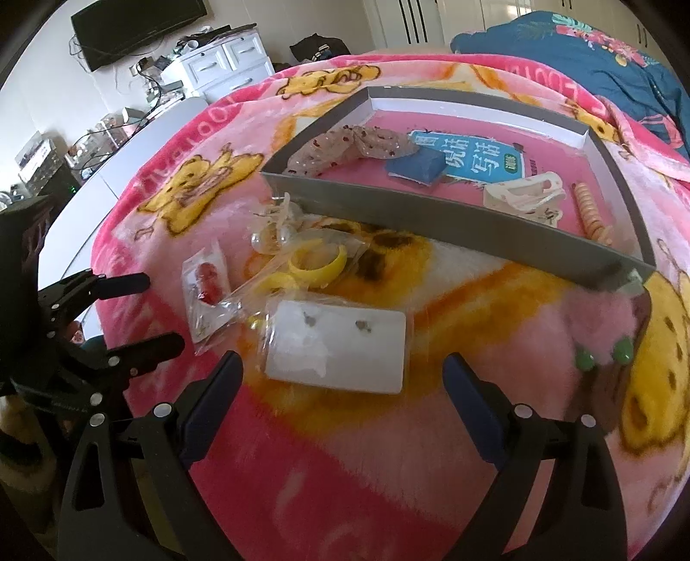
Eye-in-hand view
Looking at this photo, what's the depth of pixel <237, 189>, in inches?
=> 10.5 inches
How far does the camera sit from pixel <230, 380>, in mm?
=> 95 millimeters
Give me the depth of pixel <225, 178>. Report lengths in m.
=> 0.288 meters
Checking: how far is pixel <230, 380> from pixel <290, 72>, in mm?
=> 686 millimeters
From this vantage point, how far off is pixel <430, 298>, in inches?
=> 5.4 inches
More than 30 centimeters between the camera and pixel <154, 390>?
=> no
